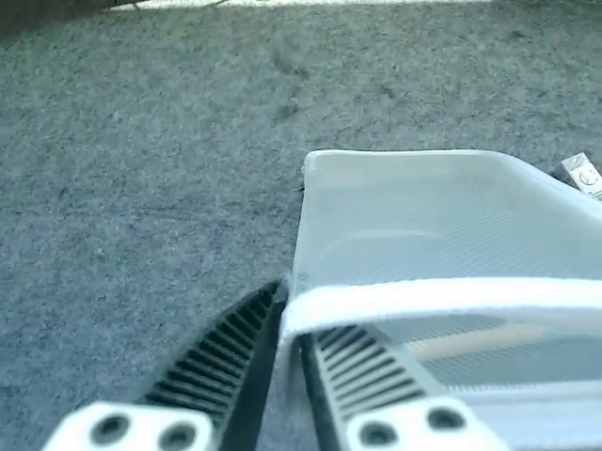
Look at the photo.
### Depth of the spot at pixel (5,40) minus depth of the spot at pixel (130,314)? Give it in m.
roughly 0.074 m

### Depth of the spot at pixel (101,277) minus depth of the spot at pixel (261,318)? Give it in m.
roughly 0.178 m

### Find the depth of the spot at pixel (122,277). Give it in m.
roughly 0.288 m

